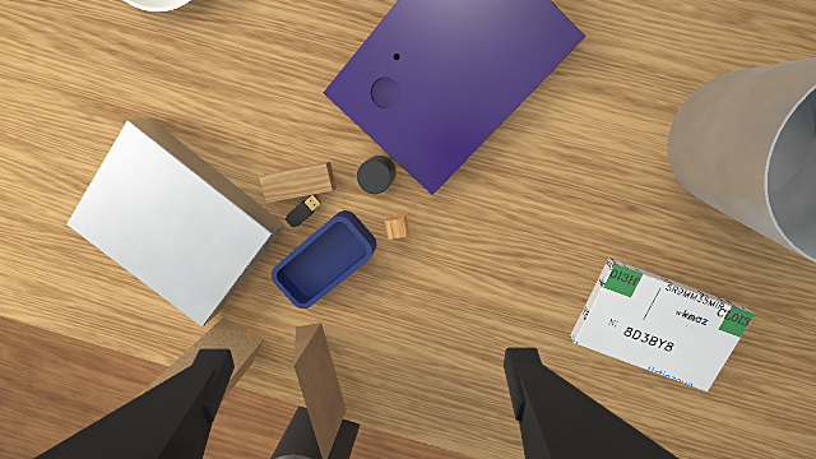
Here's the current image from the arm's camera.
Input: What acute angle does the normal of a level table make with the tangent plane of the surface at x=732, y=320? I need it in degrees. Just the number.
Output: 90
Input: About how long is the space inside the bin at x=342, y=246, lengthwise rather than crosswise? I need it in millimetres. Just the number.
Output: 93
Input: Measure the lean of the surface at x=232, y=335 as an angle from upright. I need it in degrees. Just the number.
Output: 0
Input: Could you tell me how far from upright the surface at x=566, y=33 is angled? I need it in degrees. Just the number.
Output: 90
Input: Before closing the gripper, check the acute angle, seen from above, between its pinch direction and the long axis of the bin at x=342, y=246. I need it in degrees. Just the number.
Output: 40
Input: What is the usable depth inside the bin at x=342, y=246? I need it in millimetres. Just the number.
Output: 19
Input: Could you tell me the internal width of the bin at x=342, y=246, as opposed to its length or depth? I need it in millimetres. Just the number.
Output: 43
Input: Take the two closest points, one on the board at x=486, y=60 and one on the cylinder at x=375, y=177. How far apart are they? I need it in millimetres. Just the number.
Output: 6
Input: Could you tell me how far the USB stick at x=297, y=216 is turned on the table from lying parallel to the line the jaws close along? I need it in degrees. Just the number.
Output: 40
